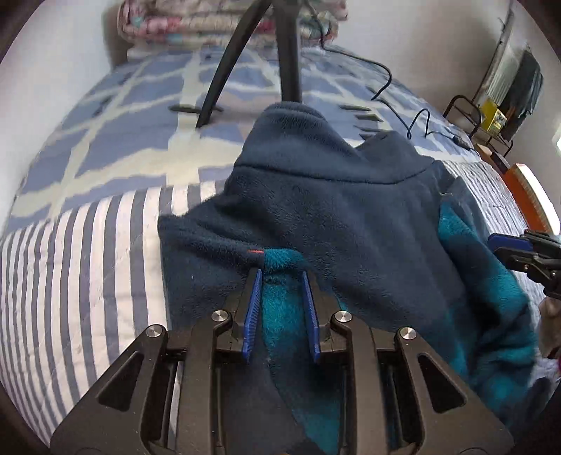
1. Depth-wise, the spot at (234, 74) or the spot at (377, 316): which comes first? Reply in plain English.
The spot at (377, 316), I think.
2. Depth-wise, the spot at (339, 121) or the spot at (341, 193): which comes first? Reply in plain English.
The spot at (341, 193), I think.
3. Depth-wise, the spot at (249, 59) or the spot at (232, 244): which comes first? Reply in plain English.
The spot at (232, 244), I think.
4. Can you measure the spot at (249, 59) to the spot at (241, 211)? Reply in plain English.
Straight line: 46.8cm.
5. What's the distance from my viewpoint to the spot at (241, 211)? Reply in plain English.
It's roughly 12.0cm from the lens.
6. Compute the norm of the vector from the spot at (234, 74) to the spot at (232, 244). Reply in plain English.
Somewhere around 35.5cm.
